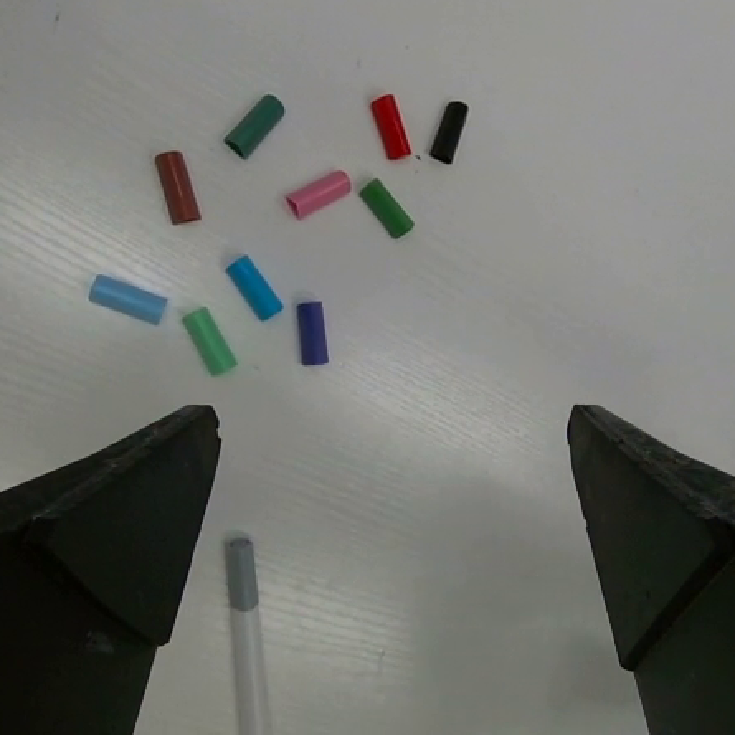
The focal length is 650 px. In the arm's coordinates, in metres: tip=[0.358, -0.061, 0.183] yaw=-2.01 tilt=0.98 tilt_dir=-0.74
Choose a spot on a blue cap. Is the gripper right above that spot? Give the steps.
Blue cap: at (241, 271)
Spot straight below the gripper: (260, 391)
Error right in the image ≈ -0.009 m
Error up in the image ≈ 0.055 m
Image right, in the arm's axes = (cos(yaw), sin(yaw)) = (cos(-2.01), sin(-2.01)) = (-0.425, -0.905)
Image up, in the arm's axes = (-sin(yaw), cos(yaw)) = (0.905, -0.425)
Move = error right * image right + error up * image up = -0.009 * (-0.425, -0.905) + 0.055 * (0.905, -0.425) = (0.054, -0.015) m
Goal = tip + move = (0.358, -0.061) + (0.054, -0.015) = (0.412, -0.076) m
Length of the move = sqrt(0.054^2 + (-0.015)^2) = 0.056 m
Lined up (within 0.02 m)? 0.056 >= 0.02, so no
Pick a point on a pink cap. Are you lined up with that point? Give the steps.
Pink cap: at (331, 189)
Spot straight below the gripper: (260, 391)
Error right in the image ≈ 0.032 m
Error up in the image ≈ 0.096 m
Image right, in the arm's axes = (cos(yaw), sin(yaw)) = (cos(-2.01), sin(-2.01)) = (-0.425, -0.905)
Image up, in the arm's axes = (-sin(yaw), cos(yaw)) = (0.905, -0.425)
Move = error right * image right + error up * image up = 0.032 * (-0.425, -0.905) + 0.096 * (0.905, -0.425) = (0.073, -0.070) m
Goal = tip + move = (0.358, -0.061) + (0.073, -0.070) = (0.431, -0.131) m
Length of the move = sqrt(0.073^2 + (-0.070)^2) = 0.101 m
Lined up (within 0.02 m)? 0.101 >= 0.02, so no
